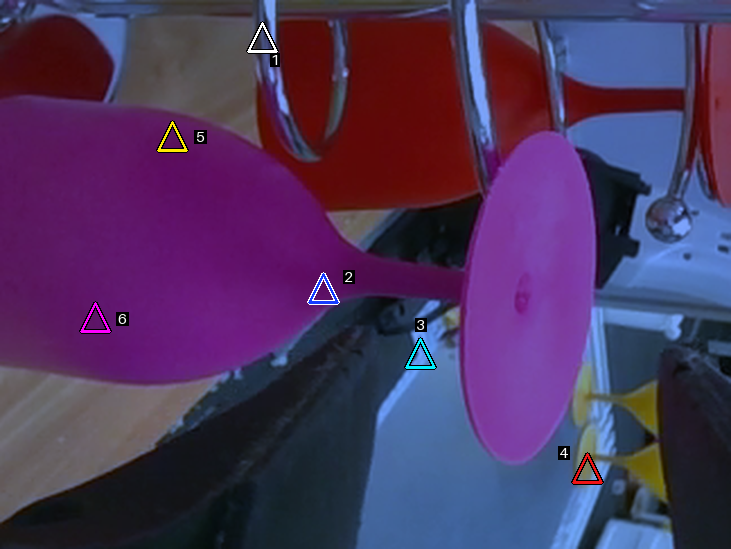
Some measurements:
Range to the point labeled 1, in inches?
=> 8.8
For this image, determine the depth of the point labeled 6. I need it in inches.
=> 9.2
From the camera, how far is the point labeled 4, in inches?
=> 41.9
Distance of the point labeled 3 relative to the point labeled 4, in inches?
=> 19.2
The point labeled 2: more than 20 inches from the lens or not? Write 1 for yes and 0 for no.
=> 0
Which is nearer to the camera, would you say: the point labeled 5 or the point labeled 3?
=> point labeled 5
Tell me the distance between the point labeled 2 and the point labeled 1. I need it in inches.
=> 2.5
